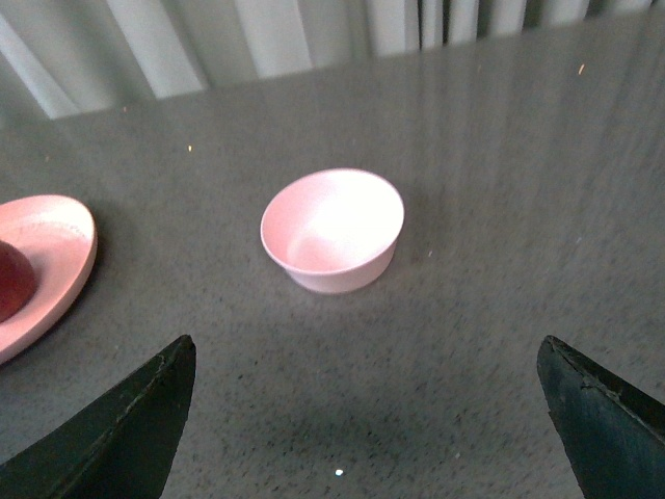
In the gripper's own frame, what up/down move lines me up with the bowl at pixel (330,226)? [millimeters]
Down: 108 millimetres
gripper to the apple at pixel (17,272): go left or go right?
Left
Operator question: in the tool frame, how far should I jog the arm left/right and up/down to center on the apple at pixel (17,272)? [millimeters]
Left: 305 millimetres, then down: 137 millimetres
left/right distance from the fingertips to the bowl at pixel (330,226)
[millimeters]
Left: 11 millimetres
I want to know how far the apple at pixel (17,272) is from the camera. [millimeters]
~384 millimetres
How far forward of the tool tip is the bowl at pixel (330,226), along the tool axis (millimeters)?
~286 millimetres
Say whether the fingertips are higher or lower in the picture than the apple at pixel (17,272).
Lower
